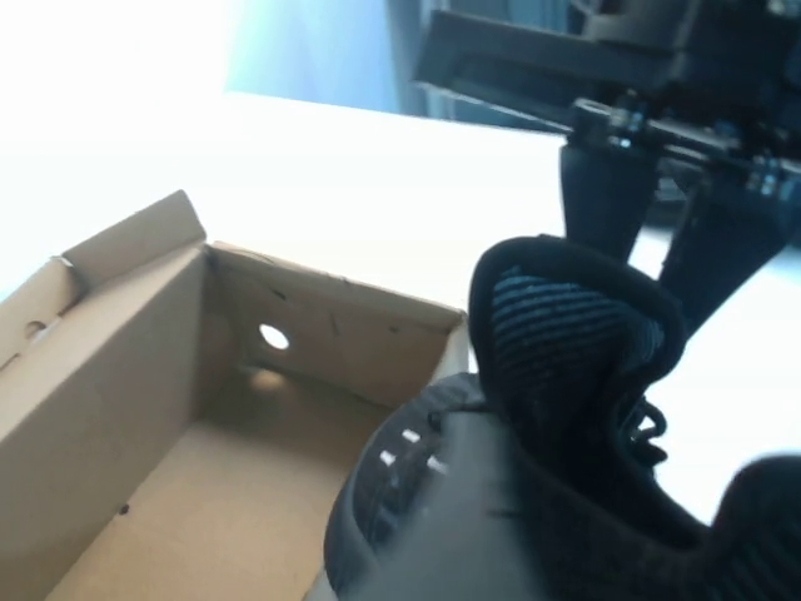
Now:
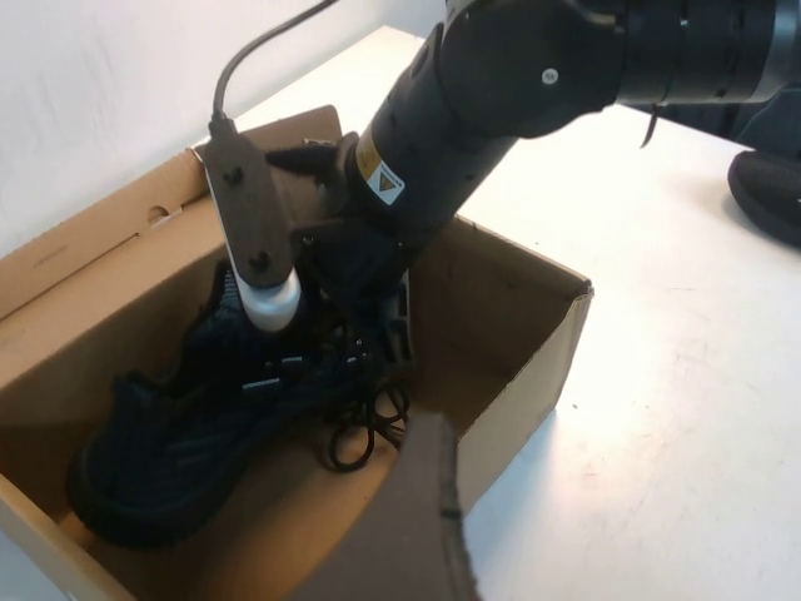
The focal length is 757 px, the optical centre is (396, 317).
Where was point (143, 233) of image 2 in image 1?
[24, 352]
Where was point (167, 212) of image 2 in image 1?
[44, 325]
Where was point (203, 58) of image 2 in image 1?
[53, 163]
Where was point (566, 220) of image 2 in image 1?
[444, 249]
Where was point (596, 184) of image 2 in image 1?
[465, 208]
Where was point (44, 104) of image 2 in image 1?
out of view
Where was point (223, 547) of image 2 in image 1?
out of view
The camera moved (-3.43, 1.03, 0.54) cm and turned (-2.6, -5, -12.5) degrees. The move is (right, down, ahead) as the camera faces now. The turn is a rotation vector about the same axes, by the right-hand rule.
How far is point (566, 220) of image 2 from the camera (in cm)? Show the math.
Same point in image 1: (444, 249)
Lens distortion: small
Without the rotation = (444, 249) rotated by (2.6, 5, 12.5) degrees = (528, 233)
Parallax in x = 528 − 566 = -38 px
Pixels from centre = 528 − 396 = 132 px
Depth = (focal length × move right − pixels from centre × move ahead) / parallax = (757 × (-3.43) − 132 × 0.54) / (-38) = (-2596.51 − 71.28) / (-38) = -2667.79 / (-38) = 70.2 cm
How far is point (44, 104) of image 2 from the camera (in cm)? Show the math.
Same point in image 1: out of view, so can't triangulate
Estimated depth ≈ 63.2 cm
